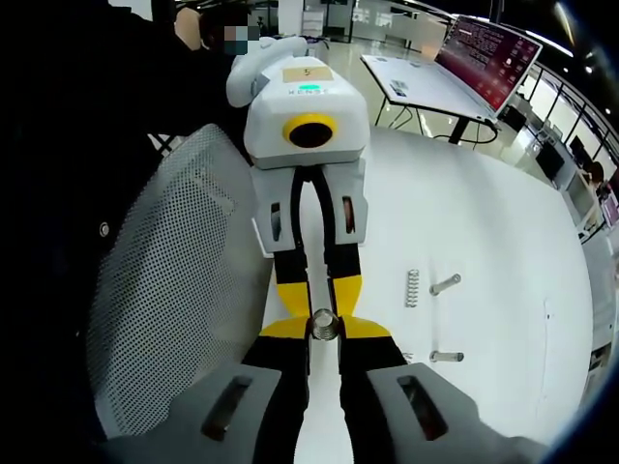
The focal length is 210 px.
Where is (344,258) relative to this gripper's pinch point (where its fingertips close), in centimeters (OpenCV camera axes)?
(1.4, -4.1, 1.0)

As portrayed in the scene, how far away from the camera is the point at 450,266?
0.868 ft

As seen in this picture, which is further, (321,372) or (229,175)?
(229,175)

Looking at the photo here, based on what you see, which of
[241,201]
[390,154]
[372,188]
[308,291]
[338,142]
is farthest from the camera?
[390,154]

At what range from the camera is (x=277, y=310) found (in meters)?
0.236

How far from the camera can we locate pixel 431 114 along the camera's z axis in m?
1.871

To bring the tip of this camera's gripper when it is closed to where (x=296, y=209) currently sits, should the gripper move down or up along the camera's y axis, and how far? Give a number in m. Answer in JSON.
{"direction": "up", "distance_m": 0.075}

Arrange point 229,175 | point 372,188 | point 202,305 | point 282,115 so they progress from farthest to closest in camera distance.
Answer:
point 372,188, point 229,175, point 202,305, point 282,115

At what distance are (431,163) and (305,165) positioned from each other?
37.7cm

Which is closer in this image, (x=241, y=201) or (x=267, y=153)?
(x=267, y=153)

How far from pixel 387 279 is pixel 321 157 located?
7.74 inches

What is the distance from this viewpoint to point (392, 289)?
249 mm

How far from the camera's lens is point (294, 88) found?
7.4cm

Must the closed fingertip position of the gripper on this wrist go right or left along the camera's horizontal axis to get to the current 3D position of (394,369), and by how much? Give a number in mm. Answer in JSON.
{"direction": "right", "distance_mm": 21}

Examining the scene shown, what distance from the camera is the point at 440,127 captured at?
5.831ft

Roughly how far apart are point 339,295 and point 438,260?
21.7 centimetres

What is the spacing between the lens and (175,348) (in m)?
0.142

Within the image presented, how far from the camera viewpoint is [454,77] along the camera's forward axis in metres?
0.342

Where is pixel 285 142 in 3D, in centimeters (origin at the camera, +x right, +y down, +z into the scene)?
(-1.7, -4.5, 10.1)

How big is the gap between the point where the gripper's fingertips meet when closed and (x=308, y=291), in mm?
23

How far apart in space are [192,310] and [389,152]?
0.442m

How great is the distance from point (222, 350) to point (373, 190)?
33.3 cm

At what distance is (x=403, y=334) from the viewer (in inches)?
8.49

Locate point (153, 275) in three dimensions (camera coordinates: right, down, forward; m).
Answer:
(-0.151, 0.044, 0.140)

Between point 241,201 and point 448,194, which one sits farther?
point 448,194

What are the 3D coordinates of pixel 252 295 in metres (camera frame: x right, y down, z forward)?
(-0.094, 0.098, 0.276)

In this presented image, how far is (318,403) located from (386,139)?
1.664ft
